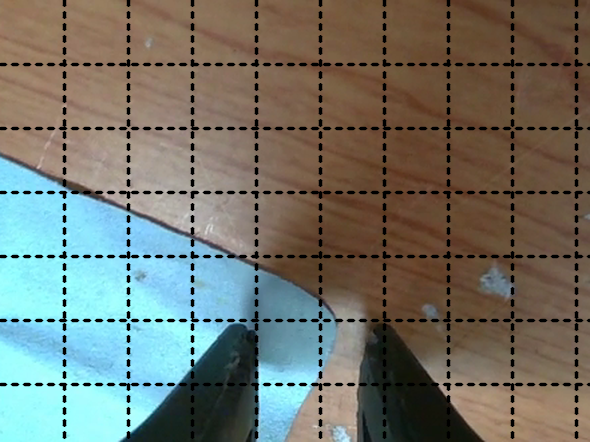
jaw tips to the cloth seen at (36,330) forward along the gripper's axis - 0.009 m.
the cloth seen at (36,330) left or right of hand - Left.
